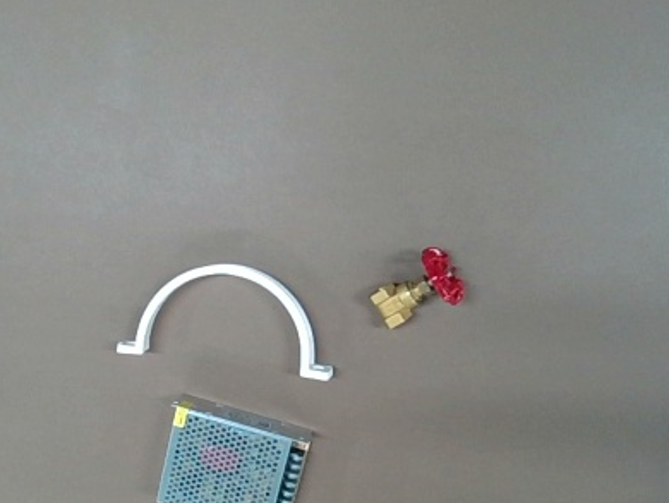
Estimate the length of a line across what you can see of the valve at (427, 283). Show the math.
True size ≈ 7.0 cm
Endpoints: (378, 309), (454, 269)
Size in pixels = √((454 - 378)² + (309 - 269)²) = 86 px
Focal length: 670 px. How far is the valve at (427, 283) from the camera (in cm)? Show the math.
Depth = focal length · true size / size in pixels = 670 · 7.0 / 86 = 54.5 cm
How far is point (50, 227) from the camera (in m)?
0.630
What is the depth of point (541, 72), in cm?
53.3
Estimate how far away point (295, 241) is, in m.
0.593
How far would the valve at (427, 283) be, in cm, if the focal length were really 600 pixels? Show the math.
Depth = focal length · true size / size in pixels = 600 · 7.0 / 86 = 48.8 cm
